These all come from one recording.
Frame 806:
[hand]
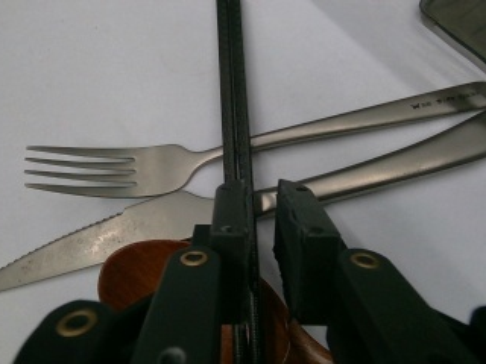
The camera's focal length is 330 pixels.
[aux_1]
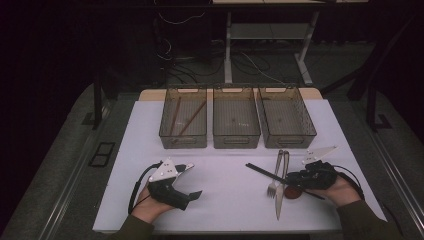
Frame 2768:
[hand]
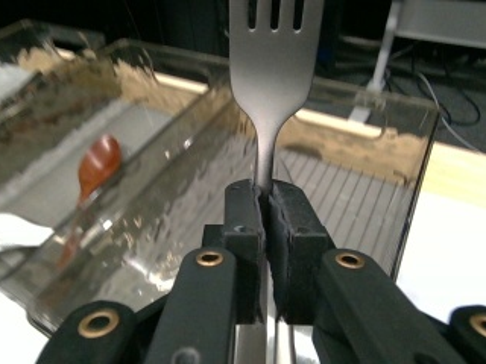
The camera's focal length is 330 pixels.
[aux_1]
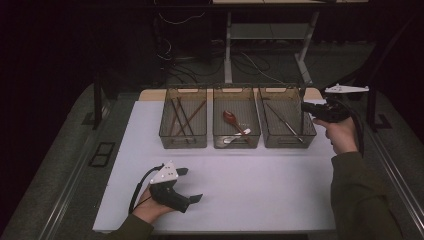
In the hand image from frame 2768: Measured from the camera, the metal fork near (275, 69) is 9.4 centimeters away.
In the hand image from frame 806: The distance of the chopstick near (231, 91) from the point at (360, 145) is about 5.9 centimeters.
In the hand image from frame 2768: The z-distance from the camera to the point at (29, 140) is 32.8 centimeters.
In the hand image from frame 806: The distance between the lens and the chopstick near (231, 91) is 14.6 centimeters.
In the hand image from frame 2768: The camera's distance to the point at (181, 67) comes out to 35.2 centimeters.
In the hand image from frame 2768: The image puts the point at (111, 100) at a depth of 39.0 centimeters.
